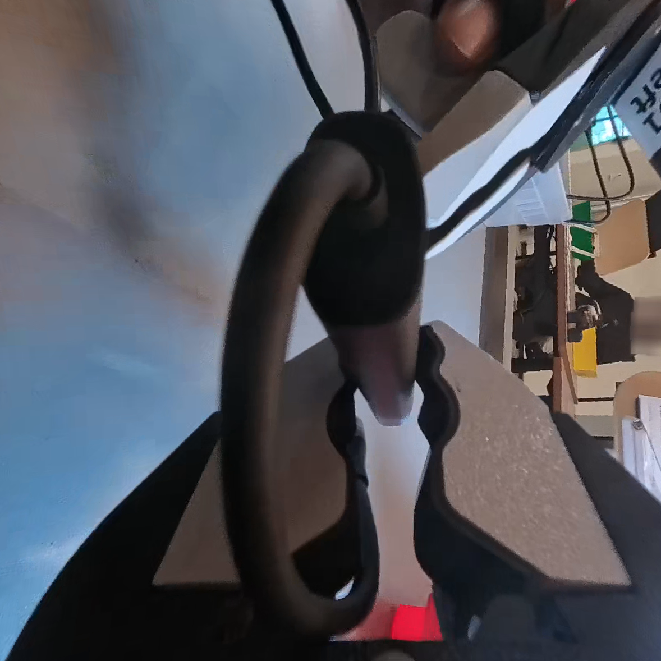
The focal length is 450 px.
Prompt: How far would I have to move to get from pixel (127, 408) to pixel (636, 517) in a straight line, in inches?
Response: 5.2 inches

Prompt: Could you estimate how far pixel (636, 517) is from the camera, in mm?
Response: 64 millimetres

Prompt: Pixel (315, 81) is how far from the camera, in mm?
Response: 229 millimetres

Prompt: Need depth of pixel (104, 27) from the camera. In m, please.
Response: 0.149 metres

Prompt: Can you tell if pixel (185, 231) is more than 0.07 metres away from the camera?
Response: yes

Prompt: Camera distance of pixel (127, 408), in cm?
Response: 14.2 centimetres

